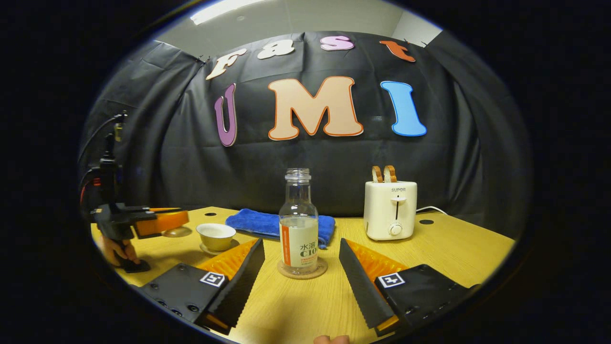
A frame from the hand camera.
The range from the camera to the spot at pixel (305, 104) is 51.3 centimeters.
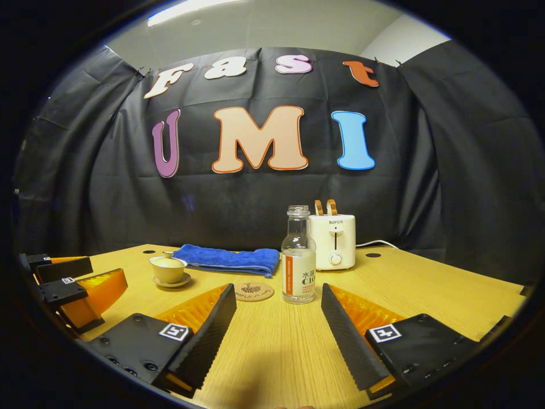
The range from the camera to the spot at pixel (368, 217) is 69.9 centimeters.
